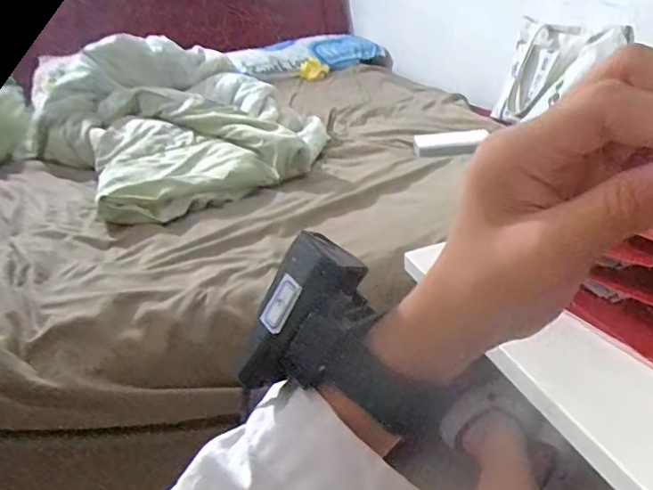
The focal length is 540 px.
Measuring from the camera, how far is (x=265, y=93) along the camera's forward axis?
1347 millimetres

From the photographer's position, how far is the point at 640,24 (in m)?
1.086

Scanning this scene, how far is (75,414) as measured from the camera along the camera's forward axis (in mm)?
715

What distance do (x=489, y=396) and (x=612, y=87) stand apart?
0.794 m

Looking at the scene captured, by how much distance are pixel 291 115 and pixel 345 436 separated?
135.1 centimetres

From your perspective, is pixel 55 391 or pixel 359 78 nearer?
pixel 55 391

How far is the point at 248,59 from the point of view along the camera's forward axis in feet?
6.155

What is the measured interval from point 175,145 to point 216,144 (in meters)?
0.087

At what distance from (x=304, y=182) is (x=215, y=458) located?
87.8 centimetres

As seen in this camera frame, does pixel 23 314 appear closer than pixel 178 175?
Yes

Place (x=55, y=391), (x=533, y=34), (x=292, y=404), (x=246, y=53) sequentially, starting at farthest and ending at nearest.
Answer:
(x=246, y=53)
(x=533, y=34)
(x=55, y=391)
(x=292, y=404)

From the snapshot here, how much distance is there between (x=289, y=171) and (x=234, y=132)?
187mm

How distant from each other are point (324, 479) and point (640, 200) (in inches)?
6.16

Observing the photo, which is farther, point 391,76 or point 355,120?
point 391,76

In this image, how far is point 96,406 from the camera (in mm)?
706

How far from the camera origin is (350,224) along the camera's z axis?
3.055 feet

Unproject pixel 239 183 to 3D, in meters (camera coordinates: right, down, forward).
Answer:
(-0.176, -0.123, 1.087)

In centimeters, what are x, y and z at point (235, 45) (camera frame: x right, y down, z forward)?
(-34.5, -75.5, 204.5)

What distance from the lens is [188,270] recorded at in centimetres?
85.1

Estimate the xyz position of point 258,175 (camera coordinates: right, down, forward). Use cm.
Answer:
(-13.9, -14.2, 110.4)

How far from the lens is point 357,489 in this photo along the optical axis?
0.727 feet

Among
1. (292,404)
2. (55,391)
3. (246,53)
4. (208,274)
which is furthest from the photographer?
(246,53)

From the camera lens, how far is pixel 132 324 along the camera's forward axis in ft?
2.392
